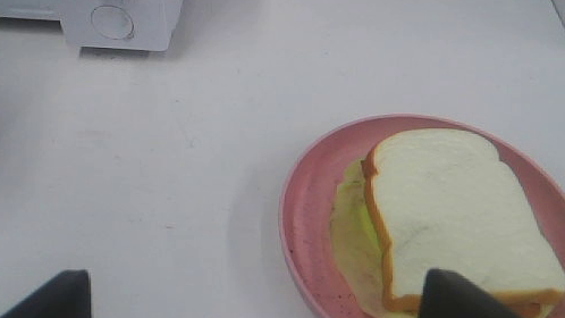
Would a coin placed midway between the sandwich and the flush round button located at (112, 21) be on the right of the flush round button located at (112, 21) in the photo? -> Yes
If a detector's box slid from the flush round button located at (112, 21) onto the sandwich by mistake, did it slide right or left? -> Right
